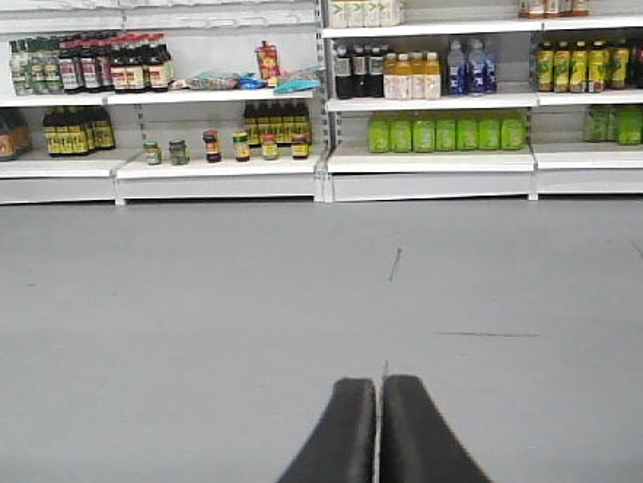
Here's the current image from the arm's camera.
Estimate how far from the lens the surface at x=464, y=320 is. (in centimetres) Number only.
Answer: 212.2
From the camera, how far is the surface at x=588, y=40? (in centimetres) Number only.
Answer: 291.5
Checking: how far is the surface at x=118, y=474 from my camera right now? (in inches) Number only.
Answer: 62.9
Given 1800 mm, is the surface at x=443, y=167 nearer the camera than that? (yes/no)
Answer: No.
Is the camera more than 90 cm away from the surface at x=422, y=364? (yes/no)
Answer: Yes.
